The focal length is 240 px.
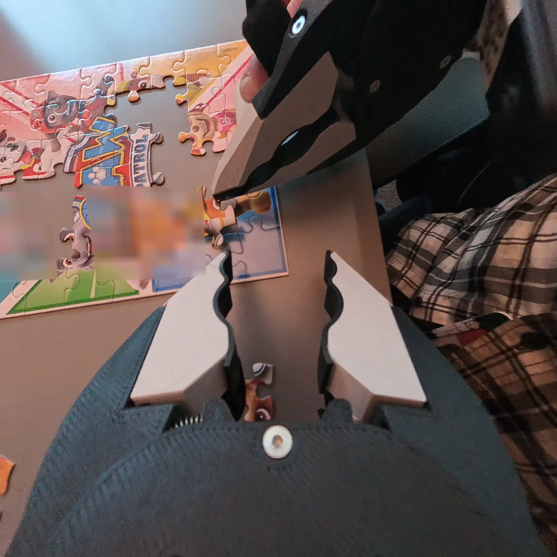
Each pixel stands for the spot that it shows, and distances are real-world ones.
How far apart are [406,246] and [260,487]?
0.317m

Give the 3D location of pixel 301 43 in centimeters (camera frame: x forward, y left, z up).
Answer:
(9.6, -0.9, 9.6)

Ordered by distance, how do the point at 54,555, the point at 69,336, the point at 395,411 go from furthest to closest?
the point at 69,336 > the point at 395,411 > the point at 54,555

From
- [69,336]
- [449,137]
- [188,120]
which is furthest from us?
[449,137]

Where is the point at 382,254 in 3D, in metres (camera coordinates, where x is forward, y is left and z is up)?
(0.170, -0.075, 0.017)

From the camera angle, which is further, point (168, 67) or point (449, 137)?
point (449, 137)

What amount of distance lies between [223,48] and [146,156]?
0.130m

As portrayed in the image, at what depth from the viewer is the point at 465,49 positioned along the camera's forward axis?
0.124 metres

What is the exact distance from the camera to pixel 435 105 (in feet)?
0.974

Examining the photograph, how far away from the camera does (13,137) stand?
8.34 inches

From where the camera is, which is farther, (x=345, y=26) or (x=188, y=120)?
(x=188, y=120)

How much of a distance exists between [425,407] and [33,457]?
0.232 meters

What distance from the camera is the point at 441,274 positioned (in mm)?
255

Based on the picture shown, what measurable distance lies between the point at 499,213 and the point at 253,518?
0.317 metres

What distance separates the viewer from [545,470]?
164 millimetres

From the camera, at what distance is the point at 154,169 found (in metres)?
0.198

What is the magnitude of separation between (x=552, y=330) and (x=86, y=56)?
0.446m

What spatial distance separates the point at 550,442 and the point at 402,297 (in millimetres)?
155

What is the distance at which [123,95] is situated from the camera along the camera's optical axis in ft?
0.713

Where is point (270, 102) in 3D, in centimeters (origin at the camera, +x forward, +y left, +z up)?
(11.3, 0.4, 8.4)

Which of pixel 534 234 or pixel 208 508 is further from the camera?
pixel 534 234

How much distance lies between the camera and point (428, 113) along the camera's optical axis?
0.295 meters

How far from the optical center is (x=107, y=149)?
0.204 m
